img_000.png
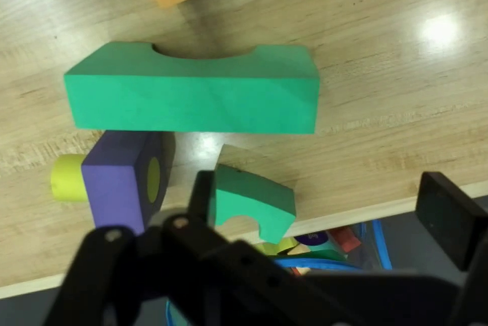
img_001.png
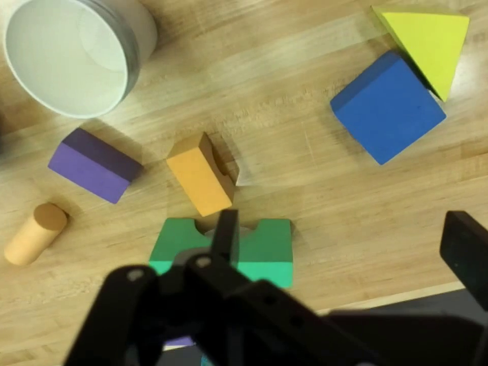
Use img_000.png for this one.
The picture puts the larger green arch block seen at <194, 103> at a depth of 9 in.
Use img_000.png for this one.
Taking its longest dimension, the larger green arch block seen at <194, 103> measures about 6 in.
